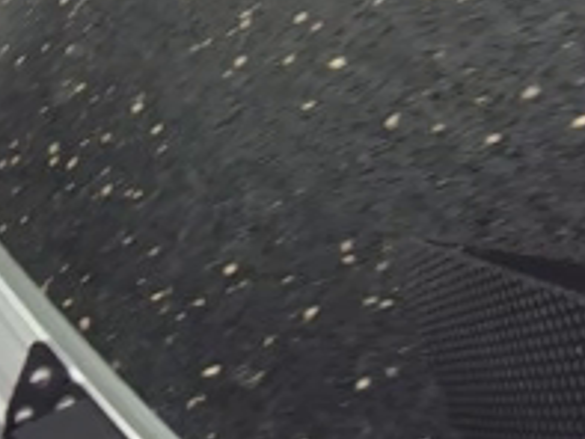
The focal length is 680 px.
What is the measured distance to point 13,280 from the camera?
0.45 m

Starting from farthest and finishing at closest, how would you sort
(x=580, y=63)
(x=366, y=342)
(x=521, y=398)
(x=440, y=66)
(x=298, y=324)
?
1. (x=298, y=324)
2. (x=366, y=342)
3. (x=440, y=66)
4. (x=580, y=63)
5. (x=521, y=398)

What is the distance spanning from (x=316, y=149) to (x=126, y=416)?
0.641 ft

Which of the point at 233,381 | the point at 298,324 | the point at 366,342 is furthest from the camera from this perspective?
the point at 233,381

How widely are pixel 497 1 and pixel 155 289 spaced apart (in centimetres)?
24.7

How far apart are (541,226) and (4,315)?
0.36 meters

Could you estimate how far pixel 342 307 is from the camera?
0.33 m

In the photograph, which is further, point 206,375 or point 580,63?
point 206,375

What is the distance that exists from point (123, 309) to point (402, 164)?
20.2 centimetres

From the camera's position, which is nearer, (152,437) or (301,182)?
(301,182)

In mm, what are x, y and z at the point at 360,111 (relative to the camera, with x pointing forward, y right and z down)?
(316, 33, -51)

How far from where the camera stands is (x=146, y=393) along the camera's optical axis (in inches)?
15.72

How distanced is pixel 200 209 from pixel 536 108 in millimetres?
188

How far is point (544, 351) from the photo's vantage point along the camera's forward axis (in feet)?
0.23

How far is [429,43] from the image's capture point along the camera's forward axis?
29.6cm

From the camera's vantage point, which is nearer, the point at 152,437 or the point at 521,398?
the point at 521,398

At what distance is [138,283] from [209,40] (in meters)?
0.15

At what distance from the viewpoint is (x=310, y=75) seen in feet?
1.08

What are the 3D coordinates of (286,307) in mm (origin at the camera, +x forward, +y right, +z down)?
(343, -2, 45)

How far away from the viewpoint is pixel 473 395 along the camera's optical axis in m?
0.09

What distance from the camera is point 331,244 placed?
32.8 centimetres

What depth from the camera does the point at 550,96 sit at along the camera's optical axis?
268mm

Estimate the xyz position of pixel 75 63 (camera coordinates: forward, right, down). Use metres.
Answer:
(0.429, -0.146, -0.103)
